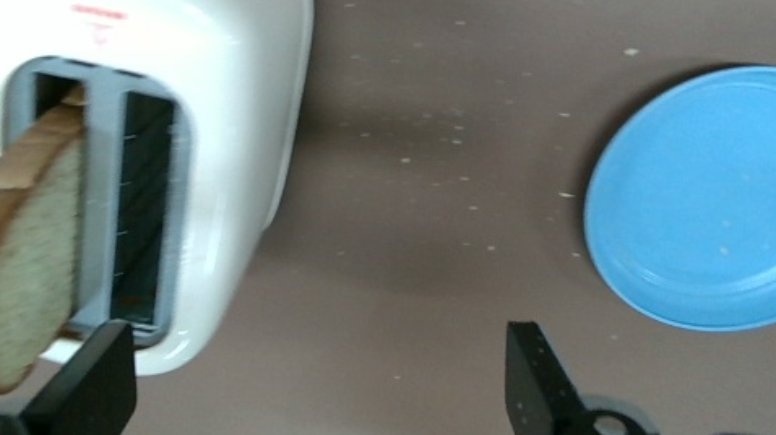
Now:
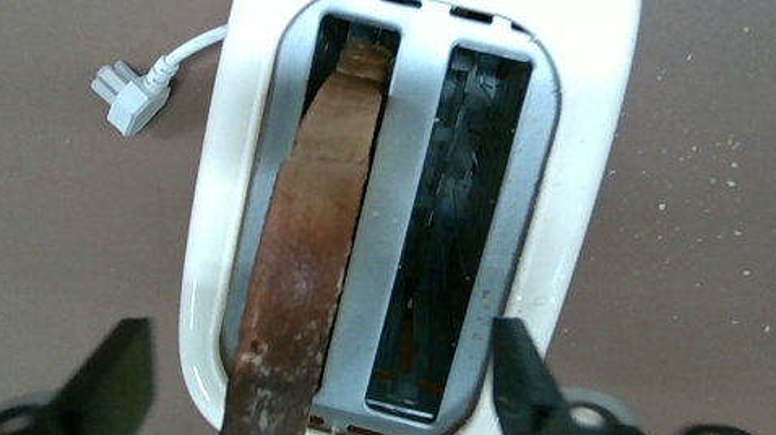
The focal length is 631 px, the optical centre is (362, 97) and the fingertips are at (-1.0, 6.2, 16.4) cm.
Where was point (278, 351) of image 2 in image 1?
out of view
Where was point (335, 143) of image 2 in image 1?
[9, 176]
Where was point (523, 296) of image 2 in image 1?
[191, 253]
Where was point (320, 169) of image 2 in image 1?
out of view
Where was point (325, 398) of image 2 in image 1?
[79, 321]
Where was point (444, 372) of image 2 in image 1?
[157, 300]
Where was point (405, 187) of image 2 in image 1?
[108, 183]
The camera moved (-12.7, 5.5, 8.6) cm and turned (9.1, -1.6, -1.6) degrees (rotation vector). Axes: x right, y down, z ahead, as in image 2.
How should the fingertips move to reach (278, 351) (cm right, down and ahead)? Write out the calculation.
Match in image 1: out of view, so can't triangulate
Estimated depth: about 12.9 cm
Right of the camera = (x - centre x) * depth / focal length = (278 - 362) * 12.9 / 631 = -1.7 cm
Down from the camera = (y - centre y) * depth / focal length = (351 - 97) * 12.9 / 631 = 5.2 cm
Offset = (right, down, depth) - fingertips = (-1.7, 5.2, 12.9) - (-1.0, 6.2, 16.4) = (-0.7, -1.0, -3.5) cm
Between the fingers? maybe
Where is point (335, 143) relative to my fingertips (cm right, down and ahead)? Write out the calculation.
Match in image 1: (9, 176)
Lens distortion: small
Corrected for the turn = (9, 176) rotated by (-9.1, 1.6, 1.6) degrees = (18, 269)
Shift in x = 18 - 335 = -317 px
Pixels from centre = 18 - 362 = -344 px
Depth = (focal length * move right - pixels from centre * move ahead) / shift = (631 * (-12.7) - (-344) * 8.6) / (-317) = (-8013.7 - (-2958.4)) / (-317) = -5055.3 / (-317) = 15.9 cm
Right of the camera = (x - centre x) * depth / focal length = (335 - 362) * 15.9 / 631 = -0.7 cm
Down from the camera = (y - centre y) * depth / focal length = (143 - 97) * 15.9 / 631 = 1.2 cm
Offset = (right, down, depth) - fingertips = (-0.7, 1.2, 15.9) - (-1.0, 6.2, 16.4) = (0.3, -5.0, -0.5) cm
Between the fingers? no
